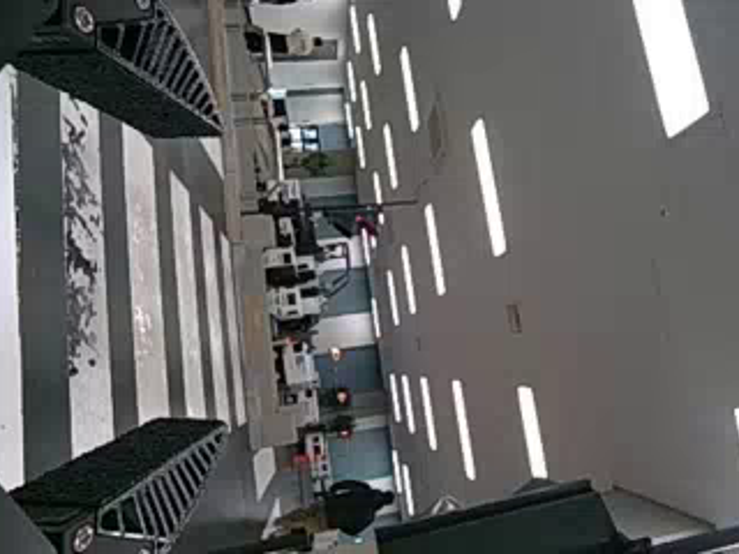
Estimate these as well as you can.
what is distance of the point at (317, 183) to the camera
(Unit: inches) Roughly 527.3 inches.
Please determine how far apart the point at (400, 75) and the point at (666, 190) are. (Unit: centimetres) Roughly 655.5 centimetres.
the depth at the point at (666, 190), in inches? Roughly 86.2 inches.
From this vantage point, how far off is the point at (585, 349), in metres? Roughly 3.111 metres.
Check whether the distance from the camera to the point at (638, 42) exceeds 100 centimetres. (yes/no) Yes.
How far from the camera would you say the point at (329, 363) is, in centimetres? Roughly 1312.6 centimetres.
